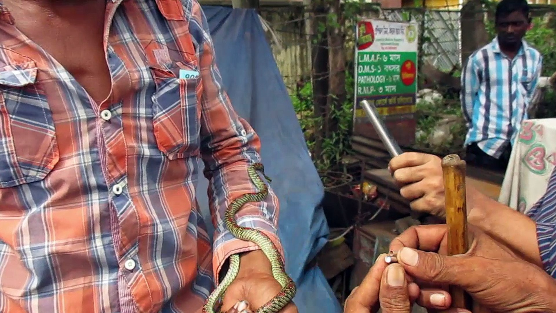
distance the signboard at (387,77) and the blue striped shirt at (498,95) 0.70 meters
From this vantage point, how far off is the signboard at (387,77)? 4.28 meters
nearer the camera? the blue striped shirt at (498,95) or the surface at (243,192) the surface at (243,192)
What is the true 3D distance from the surface at (46,163) to the surface at (7,195)? 0.13 meters
Say how far the surface at (323,26) is from the surface at (243,192). 2.39 meters
What's the depth of the surface at (7,195) in this frame? 1.71 meters
Looking at this photo, what's the depth of the surface at (323,26)? 4.10 meters
